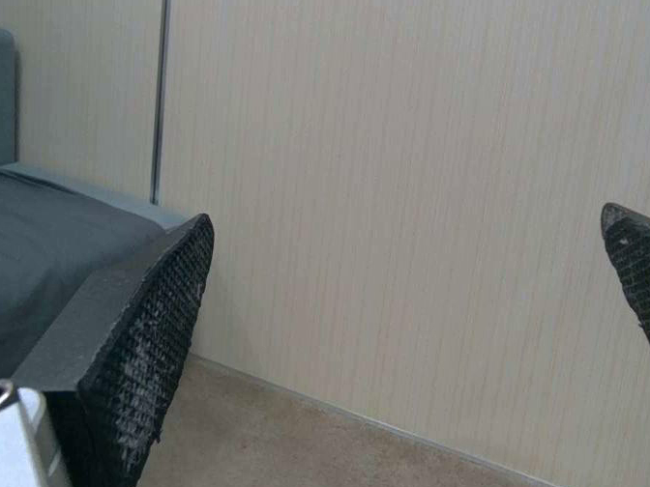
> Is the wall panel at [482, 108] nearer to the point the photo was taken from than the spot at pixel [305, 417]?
yes
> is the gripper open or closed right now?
it's open
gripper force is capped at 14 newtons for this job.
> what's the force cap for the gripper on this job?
the gripper force is capped at 14 newtons.
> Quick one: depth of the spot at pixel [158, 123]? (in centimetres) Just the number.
121.8
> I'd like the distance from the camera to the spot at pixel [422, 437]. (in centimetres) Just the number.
111.0
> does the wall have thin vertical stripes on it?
yes, it does
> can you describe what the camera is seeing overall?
two dark, rough-textured gripper fingers poke in from the sides, with a pale striped wall behind them. on the left there's something that looks like a bed or couch in dark grey and bluish grey. the floor at the bottom is a plain brownish beige.
